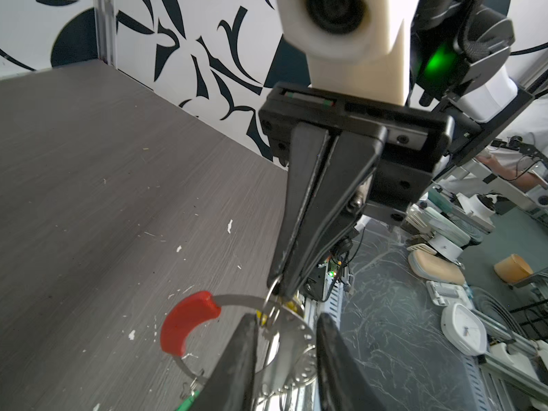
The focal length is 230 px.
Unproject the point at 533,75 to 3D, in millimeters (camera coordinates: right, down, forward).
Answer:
(570, -265, 463)

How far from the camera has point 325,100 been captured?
122 mm

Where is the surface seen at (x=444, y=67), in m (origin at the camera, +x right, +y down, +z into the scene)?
(0.133, -0.100, 0.169)

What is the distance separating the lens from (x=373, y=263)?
1.977 ft

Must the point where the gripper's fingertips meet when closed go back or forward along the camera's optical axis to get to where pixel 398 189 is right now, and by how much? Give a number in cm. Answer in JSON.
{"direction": "forward", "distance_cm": 3.7}

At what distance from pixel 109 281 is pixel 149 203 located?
0.492 feet

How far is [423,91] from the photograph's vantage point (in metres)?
0.203

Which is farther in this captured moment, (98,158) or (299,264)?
(98,158)

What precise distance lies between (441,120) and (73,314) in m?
0.437

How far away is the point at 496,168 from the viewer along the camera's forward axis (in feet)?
1.889

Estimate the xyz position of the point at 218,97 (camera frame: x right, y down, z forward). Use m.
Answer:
(-0.172, -0.316, 0.711)

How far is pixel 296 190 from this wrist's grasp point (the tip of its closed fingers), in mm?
57

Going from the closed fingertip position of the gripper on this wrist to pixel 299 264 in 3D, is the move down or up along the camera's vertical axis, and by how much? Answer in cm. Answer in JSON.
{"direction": "up", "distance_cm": 2.2}

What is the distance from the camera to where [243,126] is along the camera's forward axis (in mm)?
746

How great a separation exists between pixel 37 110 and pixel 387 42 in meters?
0.685

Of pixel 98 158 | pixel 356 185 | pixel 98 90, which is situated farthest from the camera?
pixel 98 90

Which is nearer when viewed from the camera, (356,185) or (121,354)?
(356,185)

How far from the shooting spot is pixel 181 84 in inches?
28.41

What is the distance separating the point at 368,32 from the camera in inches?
2.49

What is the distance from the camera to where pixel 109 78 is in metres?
0.644

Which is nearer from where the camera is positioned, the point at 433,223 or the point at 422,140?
the point at 422,140

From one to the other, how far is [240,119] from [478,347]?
2.757ft

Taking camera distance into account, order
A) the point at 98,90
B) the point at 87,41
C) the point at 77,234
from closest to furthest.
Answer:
the point at 77,234 < the point at 98,90 < the point at 87,41

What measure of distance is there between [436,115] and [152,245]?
1.425 ft

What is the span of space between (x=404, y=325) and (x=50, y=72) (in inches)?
39.67

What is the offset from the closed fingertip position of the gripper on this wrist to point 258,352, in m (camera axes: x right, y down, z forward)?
(-0.016, 0.063, 0.093)

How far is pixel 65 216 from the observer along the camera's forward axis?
1.266 ft
